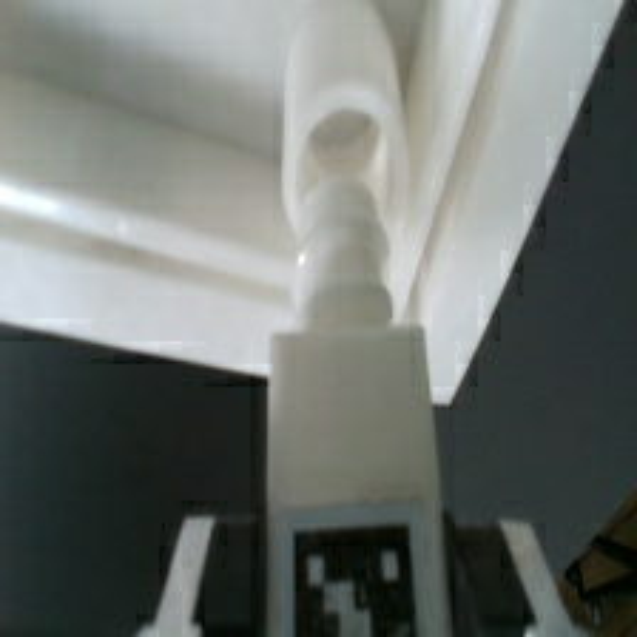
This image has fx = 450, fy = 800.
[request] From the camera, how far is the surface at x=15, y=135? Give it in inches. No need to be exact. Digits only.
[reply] 5
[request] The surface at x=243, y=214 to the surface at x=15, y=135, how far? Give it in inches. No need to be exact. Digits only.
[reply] 3
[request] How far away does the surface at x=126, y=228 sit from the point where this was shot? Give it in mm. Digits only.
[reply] 132
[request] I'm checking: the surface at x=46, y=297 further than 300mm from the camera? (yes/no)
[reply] no
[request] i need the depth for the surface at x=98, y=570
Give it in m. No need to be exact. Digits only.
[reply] 0.28
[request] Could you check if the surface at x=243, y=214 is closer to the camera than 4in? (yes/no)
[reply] no
